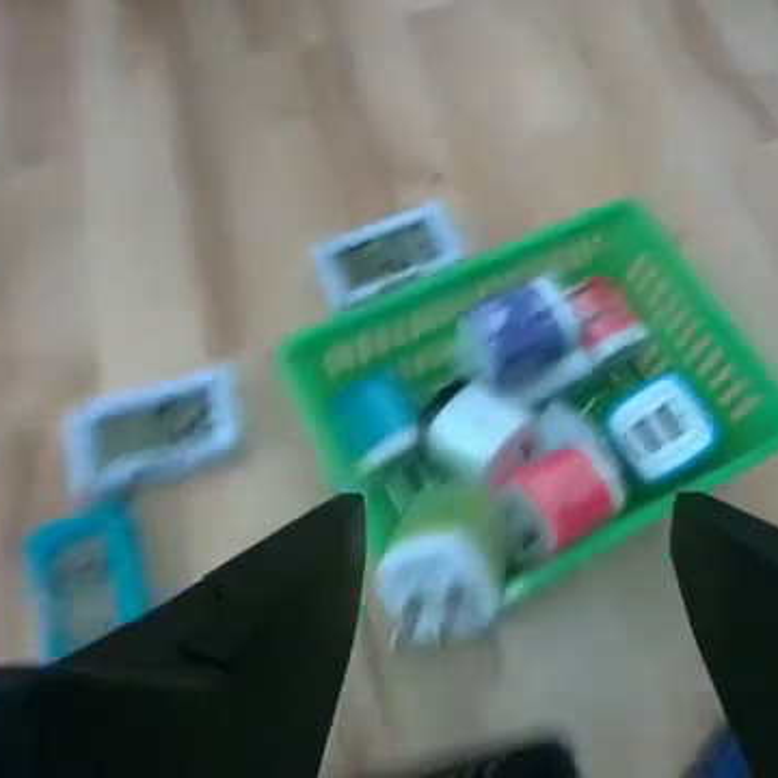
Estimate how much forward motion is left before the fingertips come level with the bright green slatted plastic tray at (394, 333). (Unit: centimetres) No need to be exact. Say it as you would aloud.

fifteen centimetres

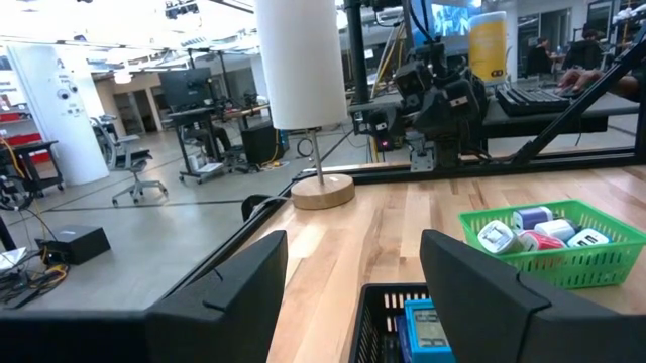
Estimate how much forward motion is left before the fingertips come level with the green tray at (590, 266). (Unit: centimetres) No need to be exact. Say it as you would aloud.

eighteen centimetres

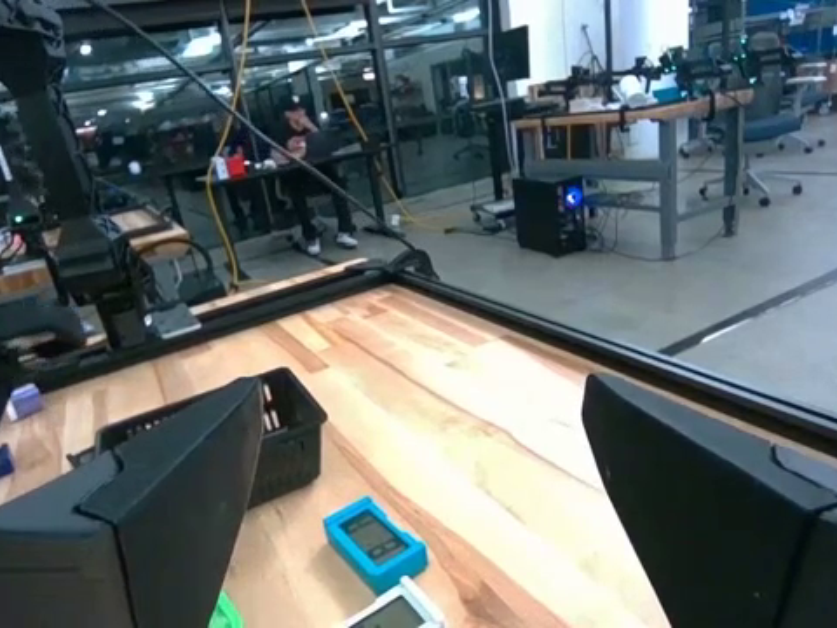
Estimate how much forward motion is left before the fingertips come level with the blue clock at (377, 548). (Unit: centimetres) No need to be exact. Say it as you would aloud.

sixteen centimetres

